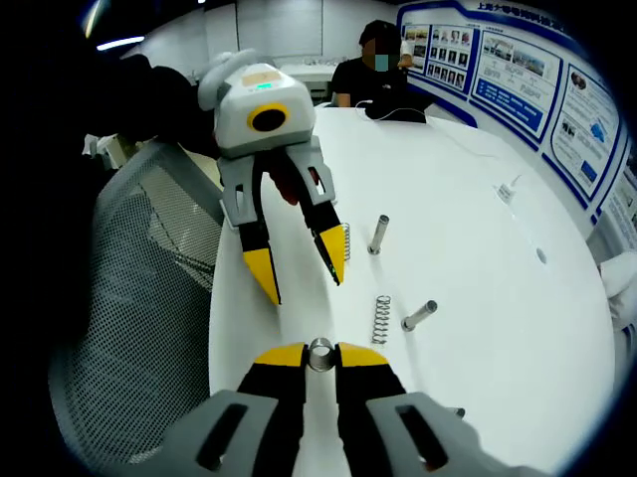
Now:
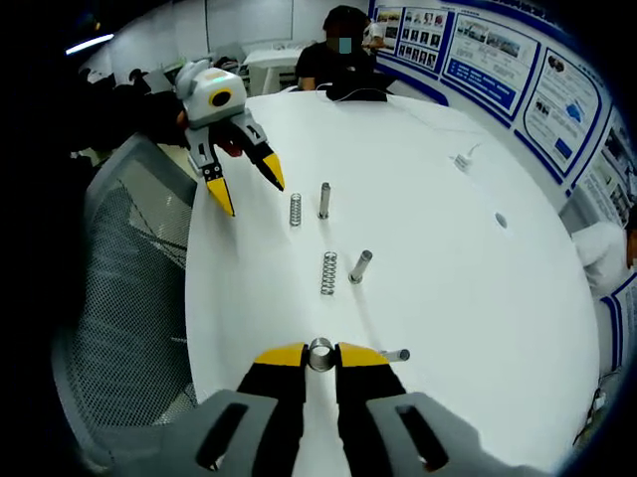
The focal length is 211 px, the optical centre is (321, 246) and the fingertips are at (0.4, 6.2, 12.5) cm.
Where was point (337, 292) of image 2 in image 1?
[389, 341]
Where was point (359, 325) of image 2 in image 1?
[408, 372]
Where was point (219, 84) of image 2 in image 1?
[268, 95]
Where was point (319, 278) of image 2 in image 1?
[371, 324]
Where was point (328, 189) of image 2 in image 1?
[386, 222]
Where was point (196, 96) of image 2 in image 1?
[229, 110]
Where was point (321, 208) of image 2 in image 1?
[374, 242]
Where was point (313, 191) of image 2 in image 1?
[362, 220]
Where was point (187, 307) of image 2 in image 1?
[210, 338]
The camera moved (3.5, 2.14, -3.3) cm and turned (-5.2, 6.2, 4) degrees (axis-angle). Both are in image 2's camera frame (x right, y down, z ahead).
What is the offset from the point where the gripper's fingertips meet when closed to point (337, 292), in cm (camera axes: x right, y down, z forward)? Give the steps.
Same point in image 1: (389, 341)
Lens distortion: too large to triangulate
Estimated depth ≈ 24.1 cm
Right of the camera = (x - centre x) × depth / focal length = (337 - 321) × 24.1 / 211 = 1.8 cm
Down from the camera = (y - centre y) × depth / focal length = (292 - 246) × 24.1 / 211 = 5.3 cm
Offset = (right, down, depth) - fingertips = (1.8, 5.3, 24.1) - (0.4, 6.2, 12.5) = (1.4, -0.9, 11.6) cm
Is that point where the fingertips would close? no
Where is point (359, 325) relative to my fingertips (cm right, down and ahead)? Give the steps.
Same point in image 1: (408, 372)
Lens distortion: too large to triangulate
Estimated depth ≈ 22.1 cm
Right of the camera ≈ 4.2 cm
Down from the camera ≈ 8.9 cm
Offset = (right, down, depth) - fingertips = (4.2, 8.9, 22.1) - (0.4, 6.2, 12.5) = (3.8, 2.7, 9.6) cm
Is that point where the fingertips would close? no
